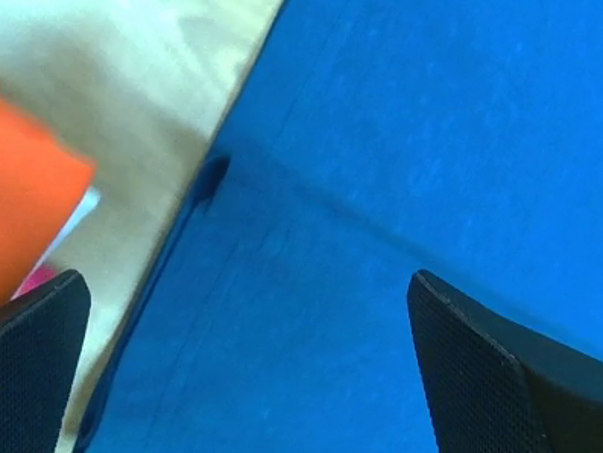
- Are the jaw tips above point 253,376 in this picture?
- yes
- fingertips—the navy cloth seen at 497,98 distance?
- 0.143 meters
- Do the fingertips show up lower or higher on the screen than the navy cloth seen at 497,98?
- lower
